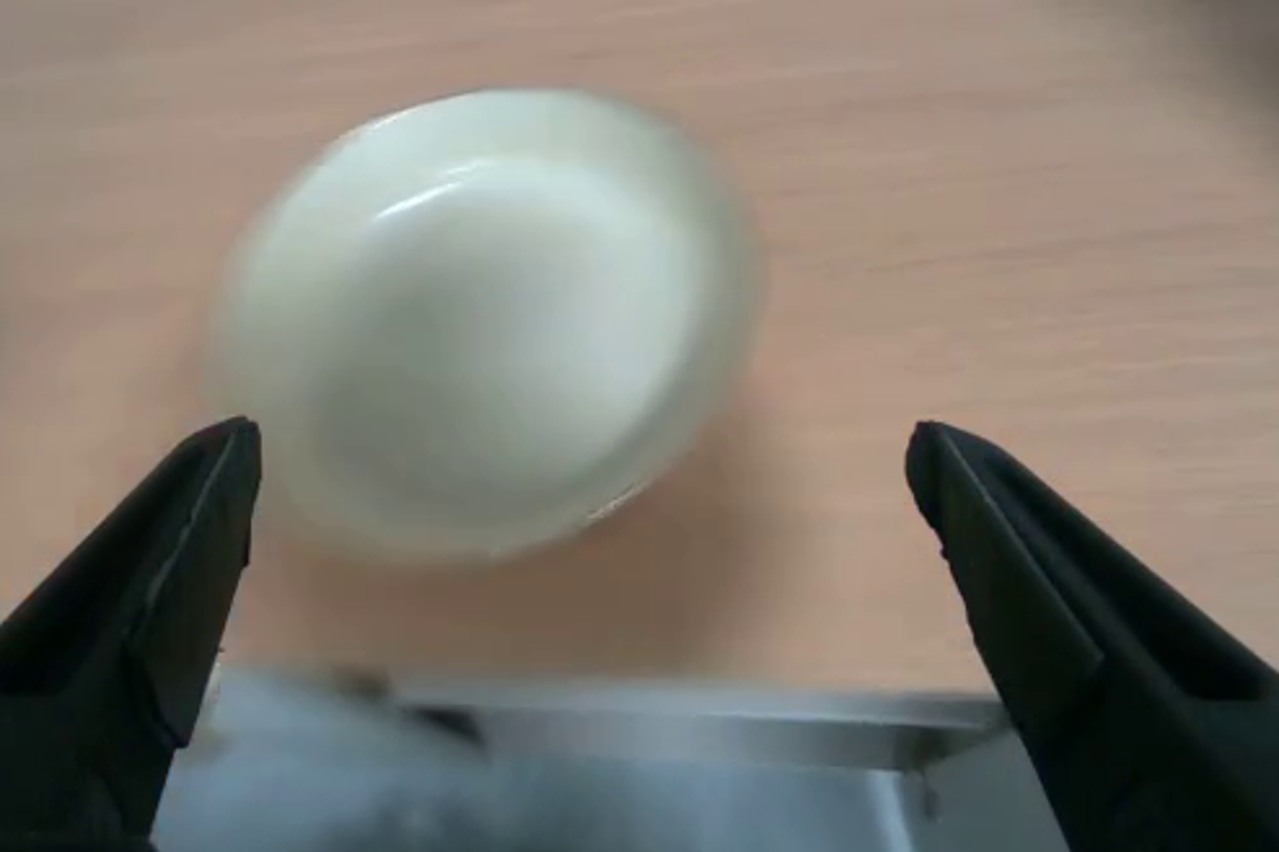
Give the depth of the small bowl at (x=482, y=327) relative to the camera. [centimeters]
Around 27.8 centimeters
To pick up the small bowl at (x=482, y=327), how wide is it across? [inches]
Around 7.0 inches
